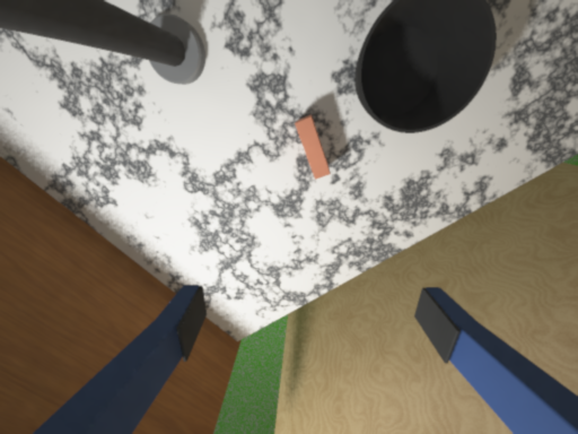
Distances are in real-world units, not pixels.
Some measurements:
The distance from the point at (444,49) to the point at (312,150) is 9 in.
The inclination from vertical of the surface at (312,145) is 89 deg.
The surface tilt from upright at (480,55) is 5 deg.
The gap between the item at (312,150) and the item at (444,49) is 3 in.
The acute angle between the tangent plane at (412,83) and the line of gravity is 90 deg.
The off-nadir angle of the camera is 26 deg.
